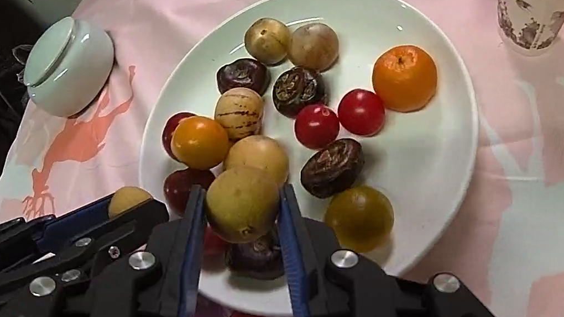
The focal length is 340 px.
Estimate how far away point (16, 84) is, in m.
1.31
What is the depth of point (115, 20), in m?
0.47
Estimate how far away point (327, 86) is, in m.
0.26
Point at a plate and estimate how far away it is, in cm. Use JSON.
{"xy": [421, 159], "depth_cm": 19.7}
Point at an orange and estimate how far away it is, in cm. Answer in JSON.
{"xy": [403, 77], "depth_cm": 19.6}
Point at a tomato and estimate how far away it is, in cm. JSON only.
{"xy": [317, 124], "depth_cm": 21.7}
